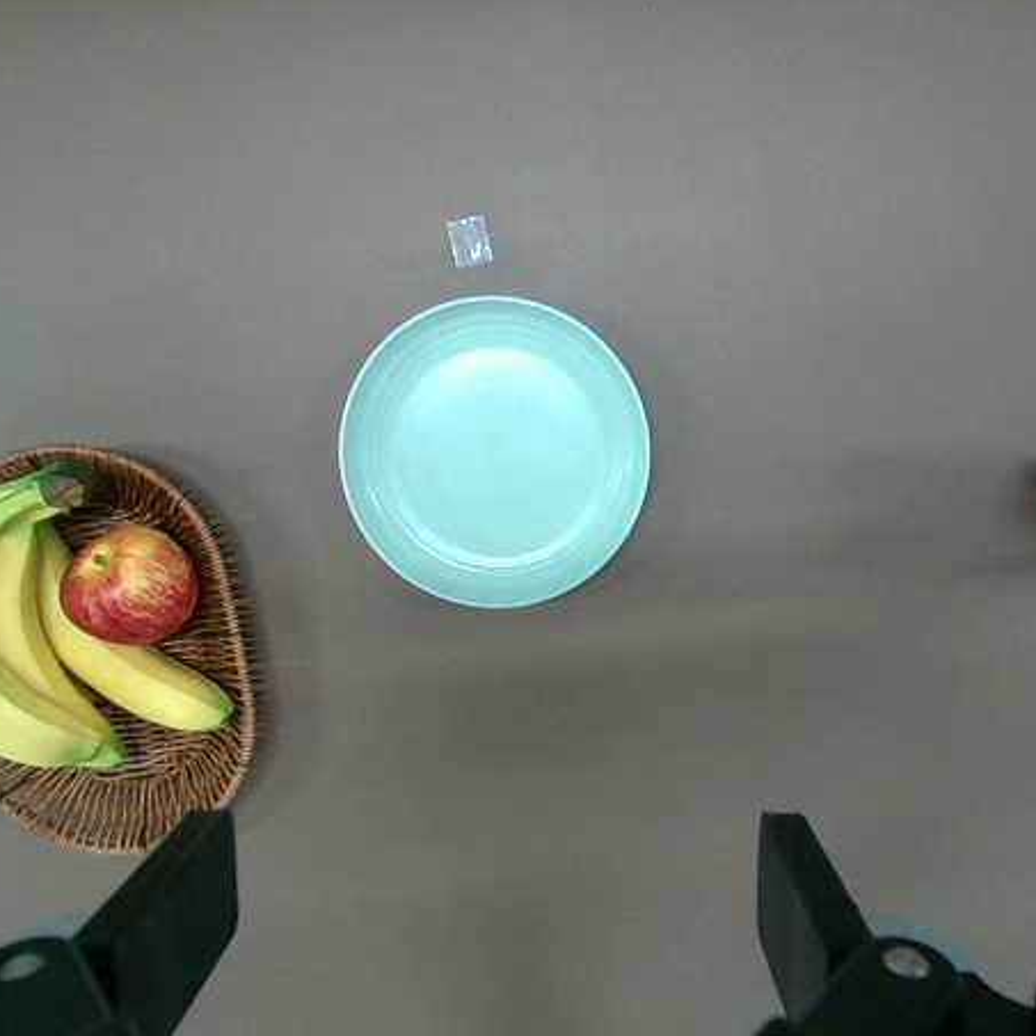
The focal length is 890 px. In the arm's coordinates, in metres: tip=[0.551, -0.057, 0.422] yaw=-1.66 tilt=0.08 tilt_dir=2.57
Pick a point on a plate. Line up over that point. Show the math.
Plate: at (495, 431)
Spot straight below the gripper: (566, 487)
Error right in the picture ≈ -0.045 m
Error up in the picture ≈ 0.037 m
Picture right, in the arm's axes = (cos(yaw), sin(yaw)) = (cos(-1.66), sin(-1.66)) = (-0.089, -0.996)
Picture up, in the arm's axes = (-sin(yaw), cos(yaw)) = (0.996, -0.089)
Move = error right × picture right + error up × picture up = -0.045 × (-0.089, -0.996) + 0.037 × (0.996, -0.089) = (0.041, 0.042) m
New position = tip + move = (0.551, -0.057) + (0.041, 0.042) = (0.592, -0.015) m
Distance to move = √(0.041² + 0.042²) = 0.059 m
Already lined up (within 0.02 m)? 0.059 ≥ 0.02, so no
